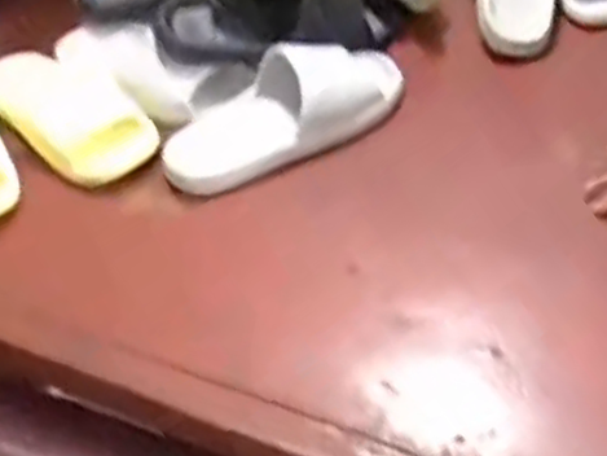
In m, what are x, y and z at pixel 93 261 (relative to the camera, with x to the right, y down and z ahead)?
(-0.196, 0.034, 0.917)

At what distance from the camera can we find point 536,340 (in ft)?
2.496

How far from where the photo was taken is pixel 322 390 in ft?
2.460

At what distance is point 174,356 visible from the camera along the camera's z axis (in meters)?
0.804

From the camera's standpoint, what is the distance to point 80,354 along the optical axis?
81.7cm

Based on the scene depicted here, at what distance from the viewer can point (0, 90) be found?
1114 mm

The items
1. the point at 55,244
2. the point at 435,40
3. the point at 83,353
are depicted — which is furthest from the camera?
the point at 435,40

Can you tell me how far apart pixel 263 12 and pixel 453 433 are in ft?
1.755

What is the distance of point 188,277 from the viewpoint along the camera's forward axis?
0.878m

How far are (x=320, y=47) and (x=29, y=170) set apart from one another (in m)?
0.328

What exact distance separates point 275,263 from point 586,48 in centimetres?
43.6

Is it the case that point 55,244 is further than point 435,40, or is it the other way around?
point 435,40

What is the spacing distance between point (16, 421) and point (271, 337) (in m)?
0.294

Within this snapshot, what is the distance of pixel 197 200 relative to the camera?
0.953m

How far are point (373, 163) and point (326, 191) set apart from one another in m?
0.054

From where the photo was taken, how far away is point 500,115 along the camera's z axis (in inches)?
37.43

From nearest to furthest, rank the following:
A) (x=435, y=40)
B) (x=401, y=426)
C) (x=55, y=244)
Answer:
(x=401, y=426), (x=55, y=244), (x=435, y=40)

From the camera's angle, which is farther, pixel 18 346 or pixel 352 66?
pixel 352 66

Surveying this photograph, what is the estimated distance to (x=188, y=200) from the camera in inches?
37.55

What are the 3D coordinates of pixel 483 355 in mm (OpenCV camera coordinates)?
(152, 107, 747)

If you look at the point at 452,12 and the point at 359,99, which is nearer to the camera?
the point at 359,99

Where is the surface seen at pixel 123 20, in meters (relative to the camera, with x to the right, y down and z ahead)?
(-0.208, -0.246, 1.168)

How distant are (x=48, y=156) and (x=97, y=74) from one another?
0.389 feet
